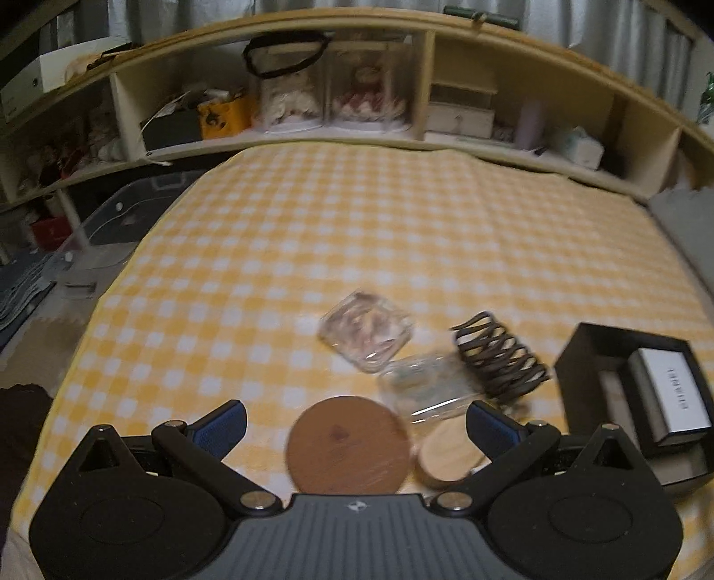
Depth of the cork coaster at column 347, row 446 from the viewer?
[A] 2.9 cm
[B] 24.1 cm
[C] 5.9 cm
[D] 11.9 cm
B
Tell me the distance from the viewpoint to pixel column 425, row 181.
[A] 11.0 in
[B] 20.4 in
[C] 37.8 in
B
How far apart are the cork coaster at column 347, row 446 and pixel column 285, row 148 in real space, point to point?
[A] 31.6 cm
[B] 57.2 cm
B
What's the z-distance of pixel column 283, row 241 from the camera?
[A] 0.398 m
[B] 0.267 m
A
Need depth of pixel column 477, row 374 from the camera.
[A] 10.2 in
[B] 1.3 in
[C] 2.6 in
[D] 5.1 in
A
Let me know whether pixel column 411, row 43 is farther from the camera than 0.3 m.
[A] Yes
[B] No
A
